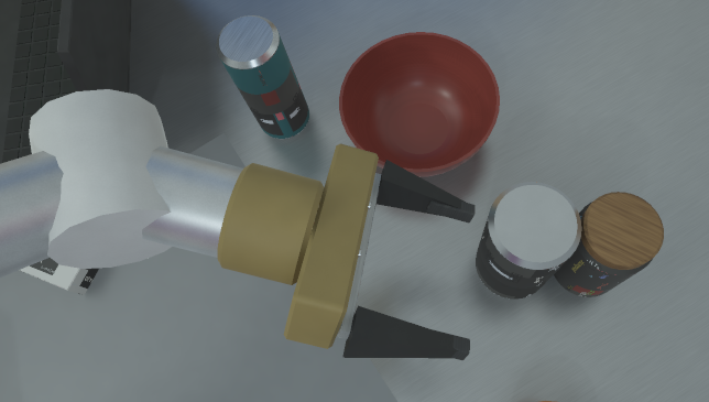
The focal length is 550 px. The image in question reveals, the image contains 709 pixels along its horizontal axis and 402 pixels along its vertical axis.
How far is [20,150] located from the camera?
0.59 meters

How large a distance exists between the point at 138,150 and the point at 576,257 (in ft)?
1.03

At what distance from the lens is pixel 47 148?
29.2 centimetres

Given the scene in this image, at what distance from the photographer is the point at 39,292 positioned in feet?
1.79

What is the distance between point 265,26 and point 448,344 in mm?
302

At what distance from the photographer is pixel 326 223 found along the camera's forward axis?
0.30 metres

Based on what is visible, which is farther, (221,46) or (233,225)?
(221,46)

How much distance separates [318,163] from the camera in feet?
1.83

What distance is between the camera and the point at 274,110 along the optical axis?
1.686ft

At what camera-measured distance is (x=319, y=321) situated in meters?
0.28

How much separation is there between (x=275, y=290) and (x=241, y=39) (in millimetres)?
225

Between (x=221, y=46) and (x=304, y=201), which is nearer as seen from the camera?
(x=304, y=201)

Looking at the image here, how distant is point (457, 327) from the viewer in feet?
1.59

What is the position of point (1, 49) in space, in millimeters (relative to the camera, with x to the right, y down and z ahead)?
(-395, -171, 642)

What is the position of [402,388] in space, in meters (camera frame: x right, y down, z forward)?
(0.041, 0.160, 0.473)

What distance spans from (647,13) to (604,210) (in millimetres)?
307
